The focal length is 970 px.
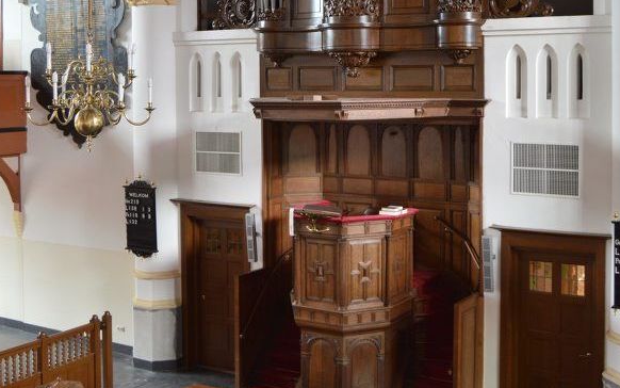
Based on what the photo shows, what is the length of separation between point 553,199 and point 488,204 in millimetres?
805

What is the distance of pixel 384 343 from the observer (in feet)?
38.4

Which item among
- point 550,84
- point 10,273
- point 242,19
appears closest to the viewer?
point 550,84

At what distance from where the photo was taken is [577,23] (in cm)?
1105

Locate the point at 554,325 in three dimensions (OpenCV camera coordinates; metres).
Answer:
(2.92, 1.57, 11.54)

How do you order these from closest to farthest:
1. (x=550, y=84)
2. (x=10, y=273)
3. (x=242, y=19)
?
(x=550, y=84), (x=242, y=19), (x=10, y=273)

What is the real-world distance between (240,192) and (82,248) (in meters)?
3.40

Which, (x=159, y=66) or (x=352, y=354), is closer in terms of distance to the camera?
(x=352, y=354)

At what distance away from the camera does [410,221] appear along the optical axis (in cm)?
1206

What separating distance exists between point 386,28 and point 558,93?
2345 mm

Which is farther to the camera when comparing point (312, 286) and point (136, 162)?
point (136, 162)

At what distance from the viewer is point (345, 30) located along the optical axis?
1208 centimetres

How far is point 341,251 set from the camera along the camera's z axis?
11342mm

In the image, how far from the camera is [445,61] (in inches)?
472

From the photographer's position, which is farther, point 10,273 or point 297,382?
point 10,273

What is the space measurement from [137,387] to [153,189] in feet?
9.21

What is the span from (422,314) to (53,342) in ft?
15.4

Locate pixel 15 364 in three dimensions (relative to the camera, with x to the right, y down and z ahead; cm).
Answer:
(-353, 204, 1168)

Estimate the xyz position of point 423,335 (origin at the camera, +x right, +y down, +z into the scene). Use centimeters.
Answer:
(147, 183, 1255)

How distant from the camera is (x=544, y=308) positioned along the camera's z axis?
38.0 feet

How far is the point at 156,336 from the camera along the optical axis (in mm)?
14268

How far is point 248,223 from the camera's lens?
44.2ft

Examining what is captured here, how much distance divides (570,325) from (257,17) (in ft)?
19.0
